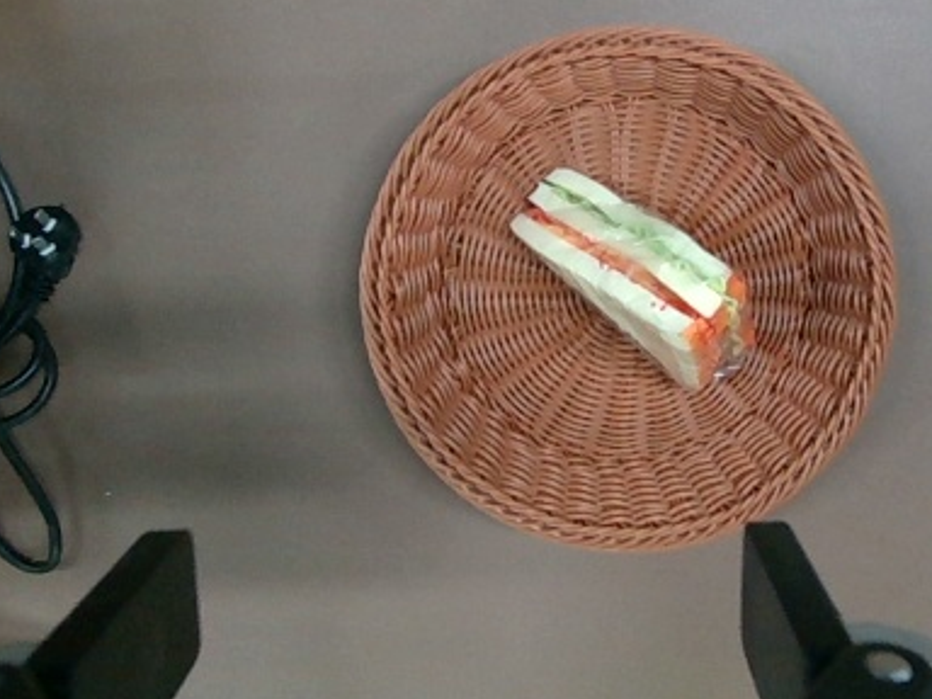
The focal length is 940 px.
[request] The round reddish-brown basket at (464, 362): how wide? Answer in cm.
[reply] About 29.5 centimetres.
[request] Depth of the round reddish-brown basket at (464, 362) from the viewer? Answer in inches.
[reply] About 22.3 inches.
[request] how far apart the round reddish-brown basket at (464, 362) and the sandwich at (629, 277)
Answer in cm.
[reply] About 14.7 centimetres.
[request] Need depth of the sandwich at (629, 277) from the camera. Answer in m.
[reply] About 0.470 metres.
